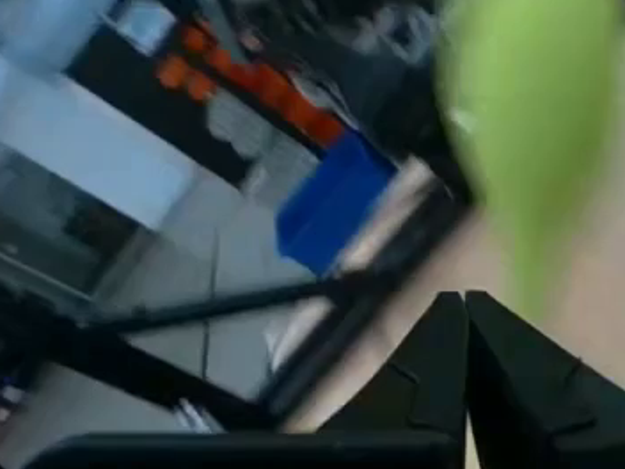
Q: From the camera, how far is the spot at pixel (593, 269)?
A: approx. 14.9 inches
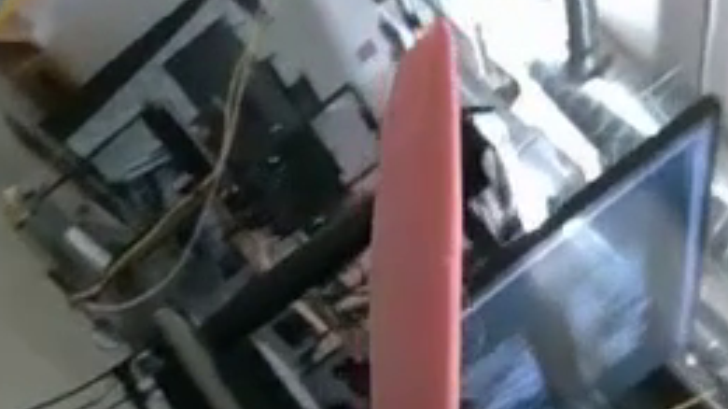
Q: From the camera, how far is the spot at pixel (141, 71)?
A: approx. 197.4 inches
